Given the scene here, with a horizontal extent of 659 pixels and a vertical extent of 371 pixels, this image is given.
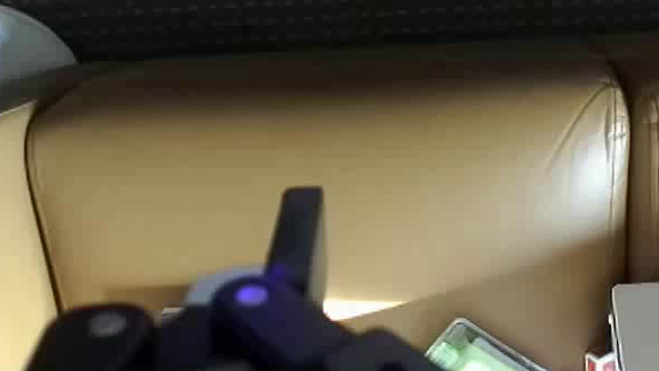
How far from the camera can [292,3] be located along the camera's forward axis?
45.06 inches

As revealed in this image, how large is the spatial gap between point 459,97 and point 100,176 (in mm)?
354

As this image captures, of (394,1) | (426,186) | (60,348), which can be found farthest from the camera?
(394,1)

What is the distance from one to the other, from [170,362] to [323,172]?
653mm

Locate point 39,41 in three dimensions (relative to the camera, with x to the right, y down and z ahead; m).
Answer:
(-0.384, -0.193, 1.113)

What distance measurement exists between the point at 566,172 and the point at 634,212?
3.17 inches

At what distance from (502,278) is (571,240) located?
2.94 inches

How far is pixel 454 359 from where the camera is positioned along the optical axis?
0.772 m

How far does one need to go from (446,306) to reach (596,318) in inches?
5.73

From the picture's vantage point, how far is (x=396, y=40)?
113.6 cm

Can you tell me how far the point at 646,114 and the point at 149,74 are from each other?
0.515 metres

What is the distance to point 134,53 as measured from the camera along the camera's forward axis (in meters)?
1.189

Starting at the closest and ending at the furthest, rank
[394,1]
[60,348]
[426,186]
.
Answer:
[60,348]
[426,186]
[394,1]

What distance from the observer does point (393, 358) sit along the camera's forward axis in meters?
0.096

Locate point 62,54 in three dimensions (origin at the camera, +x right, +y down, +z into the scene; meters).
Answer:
(-0.370, -0.183, 1.162)

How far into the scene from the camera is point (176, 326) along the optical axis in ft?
0.394

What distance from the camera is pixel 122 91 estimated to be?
85.4cm

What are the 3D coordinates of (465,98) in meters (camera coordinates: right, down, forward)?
(0.128, -0.082, 0.751)

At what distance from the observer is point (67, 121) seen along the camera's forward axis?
0.822 m

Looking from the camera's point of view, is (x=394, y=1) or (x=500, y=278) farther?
(x=394, y=1)

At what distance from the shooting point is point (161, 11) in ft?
3.841

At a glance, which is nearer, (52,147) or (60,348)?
(60,348)

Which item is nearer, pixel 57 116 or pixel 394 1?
pixel 57 116
